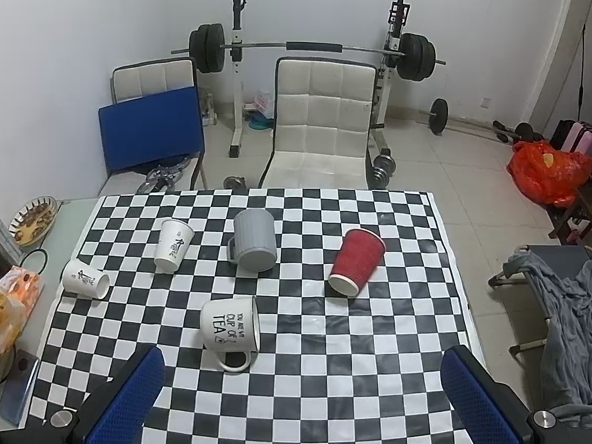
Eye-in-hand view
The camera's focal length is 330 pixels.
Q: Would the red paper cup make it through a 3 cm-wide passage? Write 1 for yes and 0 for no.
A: 0
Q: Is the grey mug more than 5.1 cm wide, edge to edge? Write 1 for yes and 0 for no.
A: 1
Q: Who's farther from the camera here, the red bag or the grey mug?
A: The red bag.
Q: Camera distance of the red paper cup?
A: About 63.3 cm.
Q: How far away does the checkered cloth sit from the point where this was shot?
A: About 51.3 cm.
